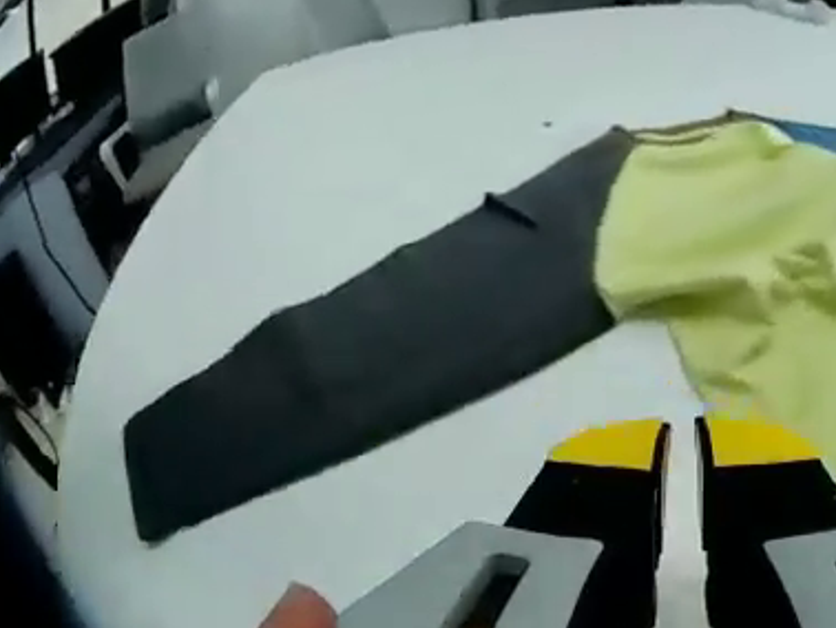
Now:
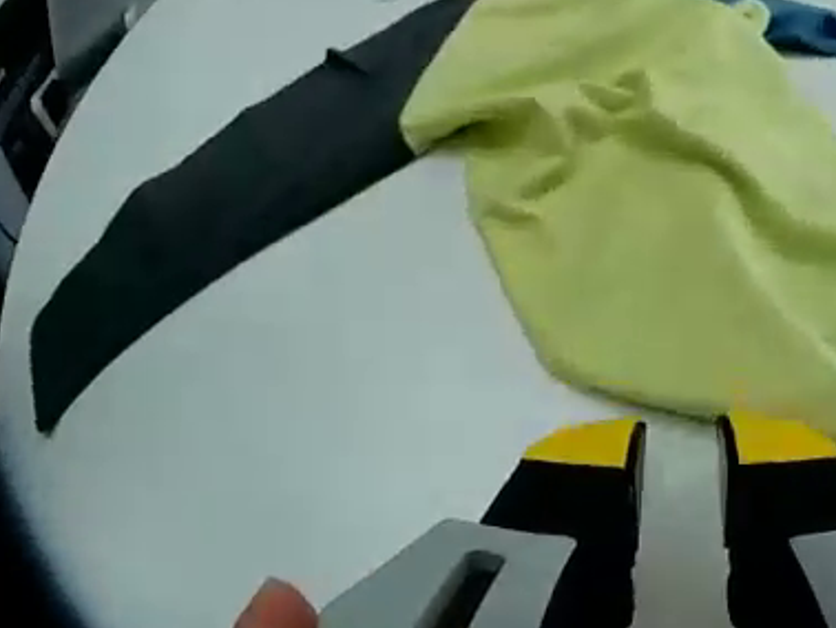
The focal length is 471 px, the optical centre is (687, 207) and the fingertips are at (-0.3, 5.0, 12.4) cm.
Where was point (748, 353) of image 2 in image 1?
out of view
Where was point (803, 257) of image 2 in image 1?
out of view
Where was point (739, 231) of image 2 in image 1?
out of view
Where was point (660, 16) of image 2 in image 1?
[820, 181]
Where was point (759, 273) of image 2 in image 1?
out of view
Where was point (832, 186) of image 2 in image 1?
out of view
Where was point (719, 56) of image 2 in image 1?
out of view
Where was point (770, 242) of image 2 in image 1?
out of view
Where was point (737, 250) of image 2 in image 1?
out of view
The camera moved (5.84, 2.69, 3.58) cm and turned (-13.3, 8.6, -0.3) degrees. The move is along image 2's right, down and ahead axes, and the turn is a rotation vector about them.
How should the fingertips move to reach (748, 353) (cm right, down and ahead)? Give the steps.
Match in image 1: out of view, so can't triangulate
Estimated depth ≈ 15.4 cm
Right of the camera ≈ 2.1 cm
Down from the camera ≈ 5.0 cm
From the fingertips = (right, down, depth) − fingertips = (2.1, 5.0, 15.4) − (-0.3, 5.0, 12.4) = (2.4, 0.0, 3.0) cm
Between the fingers? no
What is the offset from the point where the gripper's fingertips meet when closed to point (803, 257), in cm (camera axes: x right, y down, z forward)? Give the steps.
Match in image 1: out of view, so can't triangulate
Estimated depth ≈ 18.8 cm
Right of the camera ≈ 4.8 cm
Down from the camera ≈ 2.1 cm
From the fingertips = (right, down, depth) − fingertips = (4.8, 2.1, 18.8) − (-0.3, 5.0, 12.4) = (5.1, -2.9, 6.4) cm
Between the fingers? no
